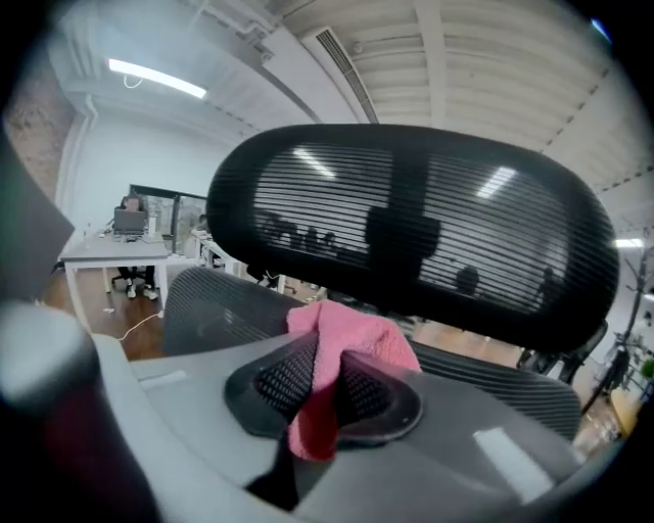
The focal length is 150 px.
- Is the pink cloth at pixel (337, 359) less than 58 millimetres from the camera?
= Nope.
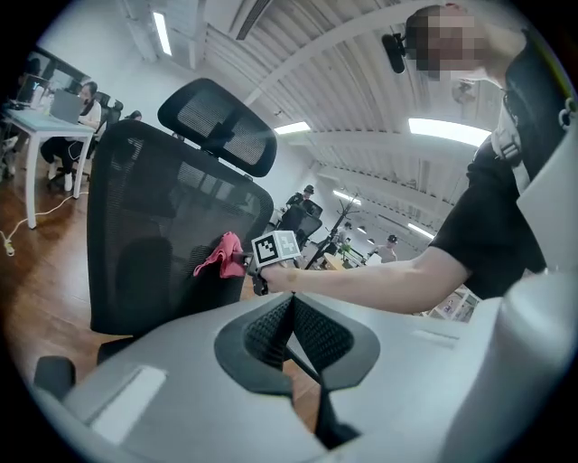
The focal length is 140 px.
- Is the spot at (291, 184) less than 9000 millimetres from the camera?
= Yep.
